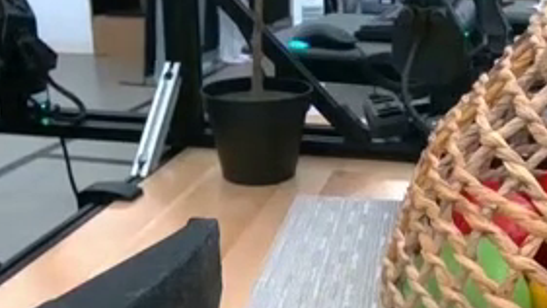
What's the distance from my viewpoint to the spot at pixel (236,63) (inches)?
I'd estimate 30.7 inches.
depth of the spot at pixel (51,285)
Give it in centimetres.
Roughly 50.2 centimetres from the viewpoint.
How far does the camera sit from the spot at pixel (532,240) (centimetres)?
I'd say 24.4 centimetres.
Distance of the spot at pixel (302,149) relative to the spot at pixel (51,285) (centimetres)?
Around 35.7 centimetres, point to point.
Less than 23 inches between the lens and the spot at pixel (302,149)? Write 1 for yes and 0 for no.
0
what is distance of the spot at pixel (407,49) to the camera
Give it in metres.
I'd estimate 0.509 metres.
